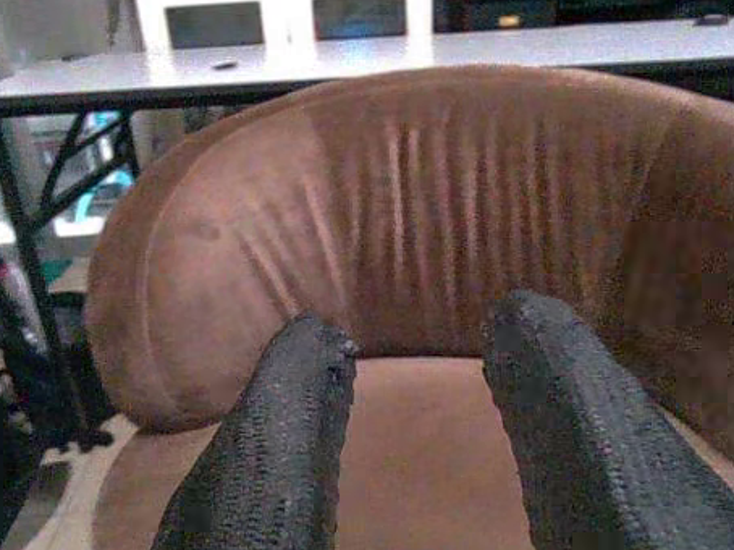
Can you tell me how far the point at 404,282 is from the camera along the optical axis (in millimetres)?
890

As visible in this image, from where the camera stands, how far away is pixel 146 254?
2.459 feet

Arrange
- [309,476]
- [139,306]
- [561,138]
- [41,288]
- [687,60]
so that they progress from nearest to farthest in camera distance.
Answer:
[309,476] < [139,306] < [561,138] < [687,60] < [41,288]

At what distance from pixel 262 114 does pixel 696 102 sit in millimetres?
555

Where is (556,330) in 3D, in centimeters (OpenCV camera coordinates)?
(2.4, 0.7, 8.3)

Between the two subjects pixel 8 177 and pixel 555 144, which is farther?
pixel 8 177

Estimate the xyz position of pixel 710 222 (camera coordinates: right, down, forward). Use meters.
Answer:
(0.377, -0.057, 0.722)

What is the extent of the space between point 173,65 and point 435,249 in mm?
694

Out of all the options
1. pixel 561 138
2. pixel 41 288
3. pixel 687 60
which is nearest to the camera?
pixel 561 138

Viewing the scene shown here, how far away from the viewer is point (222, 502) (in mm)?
62

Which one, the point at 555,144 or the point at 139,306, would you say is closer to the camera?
the point at 139,306

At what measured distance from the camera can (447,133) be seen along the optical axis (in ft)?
2.93

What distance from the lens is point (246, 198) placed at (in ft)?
2.73

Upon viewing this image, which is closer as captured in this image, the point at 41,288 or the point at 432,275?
the point at 432,275

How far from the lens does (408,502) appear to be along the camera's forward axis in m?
0.62

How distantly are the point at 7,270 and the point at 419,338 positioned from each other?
3.048 ft

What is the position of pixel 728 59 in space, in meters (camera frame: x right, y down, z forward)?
(0.547, -0.327, 1.003)

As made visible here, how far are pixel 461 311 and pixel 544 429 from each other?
0.82m

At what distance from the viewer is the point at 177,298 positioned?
2.466 feet

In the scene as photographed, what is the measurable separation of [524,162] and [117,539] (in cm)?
65.1

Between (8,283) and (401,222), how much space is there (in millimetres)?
918

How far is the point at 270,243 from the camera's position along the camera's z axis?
2.757 ft

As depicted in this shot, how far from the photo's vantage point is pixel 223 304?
2.592 ft
